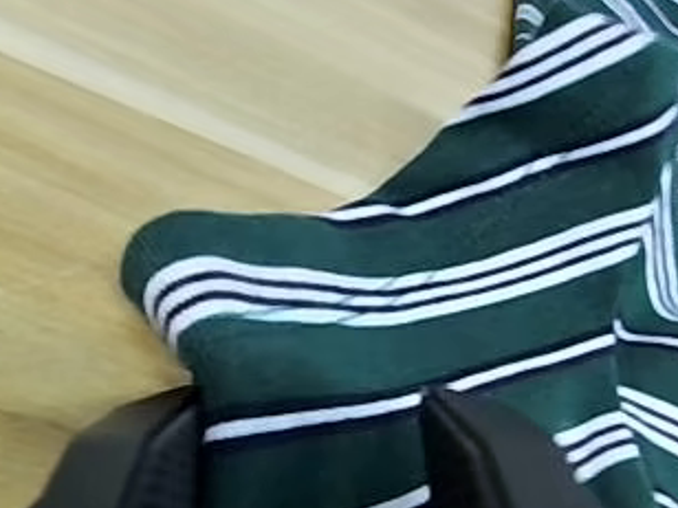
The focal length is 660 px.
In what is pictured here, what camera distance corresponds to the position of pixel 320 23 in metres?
0.173

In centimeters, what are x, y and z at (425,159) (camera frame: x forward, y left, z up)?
(15.4, -1.9, 2.1)

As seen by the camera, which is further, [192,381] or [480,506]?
[192,381]

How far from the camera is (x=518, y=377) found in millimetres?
118

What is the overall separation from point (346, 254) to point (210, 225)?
2.6cm

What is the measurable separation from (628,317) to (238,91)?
94 millimetres

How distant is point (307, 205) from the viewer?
132mm

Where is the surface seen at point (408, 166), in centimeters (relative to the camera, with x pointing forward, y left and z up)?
(15.1, -1.5, 1.9)

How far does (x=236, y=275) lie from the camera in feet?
0.365

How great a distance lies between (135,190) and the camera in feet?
0.379

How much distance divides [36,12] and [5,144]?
0.035 m

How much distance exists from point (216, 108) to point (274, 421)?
70 millimetres

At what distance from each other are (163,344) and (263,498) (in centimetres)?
2.9

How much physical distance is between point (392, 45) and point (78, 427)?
132 mm

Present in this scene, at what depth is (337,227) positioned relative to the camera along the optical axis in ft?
0.427

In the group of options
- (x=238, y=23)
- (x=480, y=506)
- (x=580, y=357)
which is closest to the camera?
(x=480, y=506)

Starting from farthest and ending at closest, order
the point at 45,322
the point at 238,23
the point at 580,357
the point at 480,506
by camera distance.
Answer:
the point at 238,23 → the point at 580,357 → the point at 45,322 → the point at 480,506

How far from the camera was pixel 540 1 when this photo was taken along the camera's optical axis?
0.227 m

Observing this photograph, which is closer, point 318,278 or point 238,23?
point 318,278

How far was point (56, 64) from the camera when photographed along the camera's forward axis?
0.125 m

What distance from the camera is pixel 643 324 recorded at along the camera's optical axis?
14.6 cm

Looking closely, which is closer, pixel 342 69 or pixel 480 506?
pixel 480 506

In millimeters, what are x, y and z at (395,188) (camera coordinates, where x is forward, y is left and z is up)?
(145, -12, 14)
